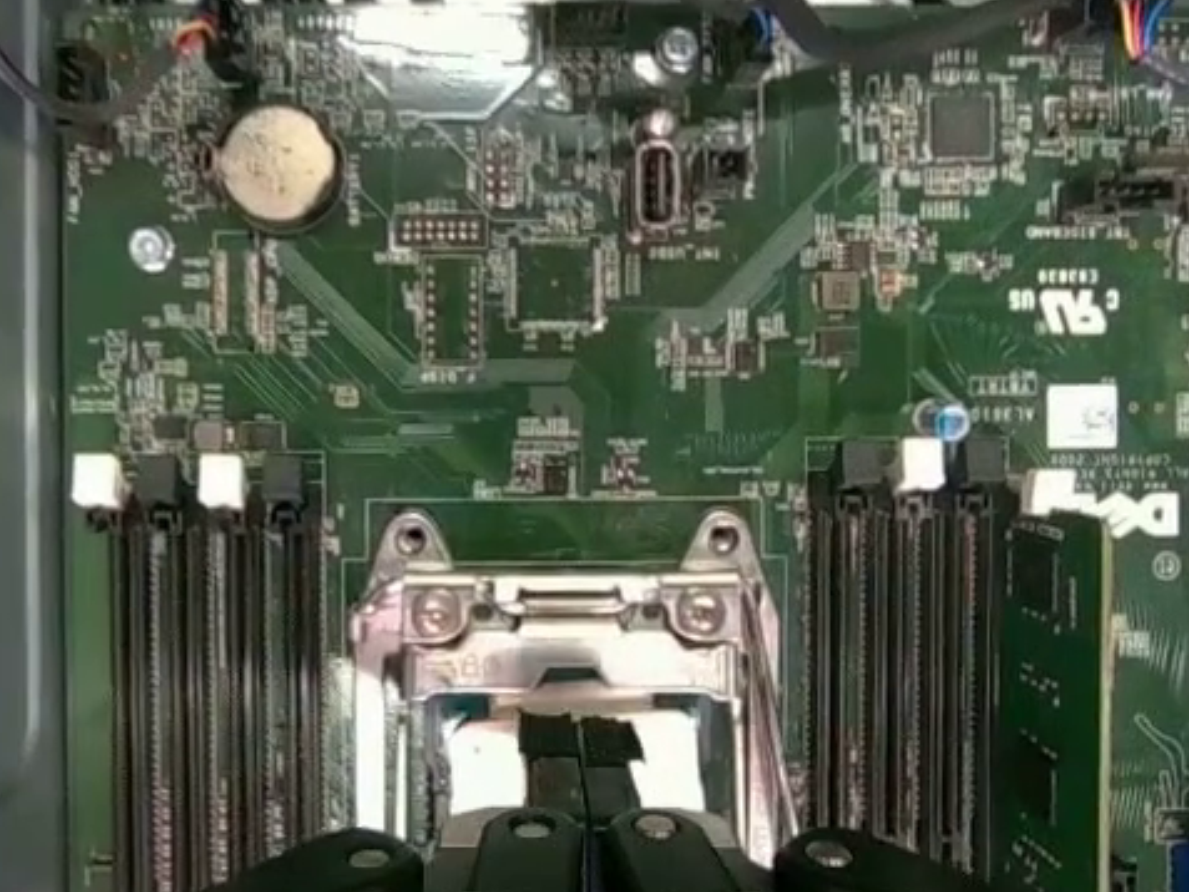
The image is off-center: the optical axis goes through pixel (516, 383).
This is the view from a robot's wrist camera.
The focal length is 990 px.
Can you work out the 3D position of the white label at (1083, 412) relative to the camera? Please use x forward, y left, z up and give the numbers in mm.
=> (183, -106, -5)
